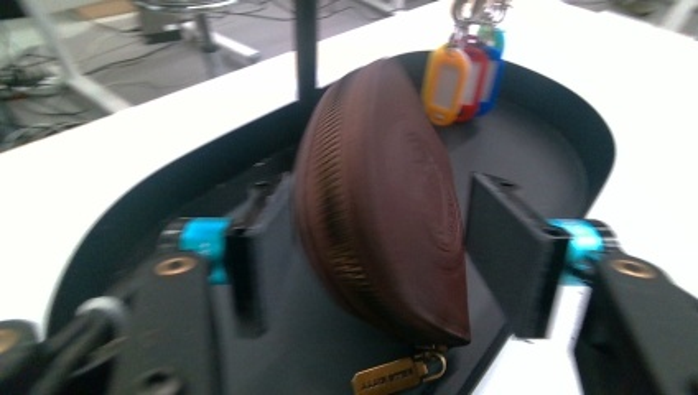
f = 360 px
<question>which is nearer, the black tray @ <577, 140> or pixel <150, 227></question>
<answer>Pixel <150, 227>.</answer>
<question>Tell me the distance from the camera to pixel <119, 83>. (Unit: mm)</question>
<answer>About 1477 millimeters.</answer>
<question>distance camera pixel <382, 361>
(Unit: mm)</question>
<answer>About 137 millimeters.</answer>
<question>Tell me: pixel <176, 114> or pixel <58, 310>, which is nearer the camera?</question>
<answer>Pixel <58, 310>.</answer>
<question>what depth is pixel <356, 214> at
(Unit: mm)</question>
<answer>About 82 millimeters.</answer>
<question>Are the camera and pixel <446, 334> less than 50 millimeters apart?</question>
<answer>No.</answer>
